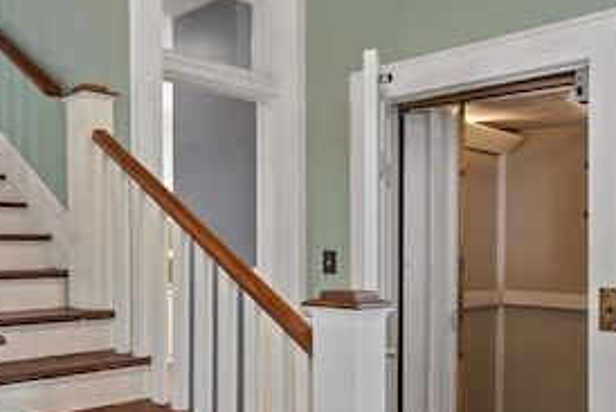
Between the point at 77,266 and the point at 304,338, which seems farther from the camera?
the point at 77,266

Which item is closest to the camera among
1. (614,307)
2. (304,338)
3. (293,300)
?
(304,338)

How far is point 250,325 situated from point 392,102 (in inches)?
66.0

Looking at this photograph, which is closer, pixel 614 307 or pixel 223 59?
pixel 614 307

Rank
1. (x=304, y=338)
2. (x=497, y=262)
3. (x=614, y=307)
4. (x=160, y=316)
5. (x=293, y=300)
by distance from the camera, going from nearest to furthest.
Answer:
1. (x=304, y=338)
2. (x=160, y=316)
3. (x=614, y=307)
4. (x=293, y=300)
5. (x=497, y=262)

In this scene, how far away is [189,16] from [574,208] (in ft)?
9.29

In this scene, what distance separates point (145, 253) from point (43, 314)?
1.51ft

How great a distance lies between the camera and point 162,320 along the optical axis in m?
2.39

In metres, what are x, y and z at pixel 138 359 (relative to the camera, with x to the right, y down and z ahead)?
(-0.62, 0.56, 2.34)

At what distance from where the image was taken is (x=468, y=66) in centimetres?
315

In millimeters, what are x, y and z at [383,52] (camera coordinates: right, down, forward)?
(317, -710, 3401)

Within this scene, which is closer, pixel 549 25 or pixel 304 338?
pixel 304 338

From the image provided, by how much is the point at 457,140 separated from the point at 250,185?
4.24 ft

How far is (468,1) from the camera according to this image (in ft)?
10.4

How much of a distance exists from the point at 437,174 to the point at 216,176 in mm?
1511

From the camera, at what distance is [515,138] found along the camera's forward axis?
15.2ft

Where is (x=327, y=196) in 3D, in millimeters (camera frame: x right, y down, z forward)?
(70, -38, 3523)

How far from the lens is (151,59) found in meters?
2.88

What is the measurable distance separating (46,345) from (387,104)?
1.79m

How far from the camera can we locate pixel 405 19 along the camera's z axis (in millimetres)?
3348

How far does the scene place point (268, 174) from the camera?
363 cm

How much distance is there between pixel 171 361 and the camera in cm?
244

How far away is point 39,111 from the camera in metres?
2.79
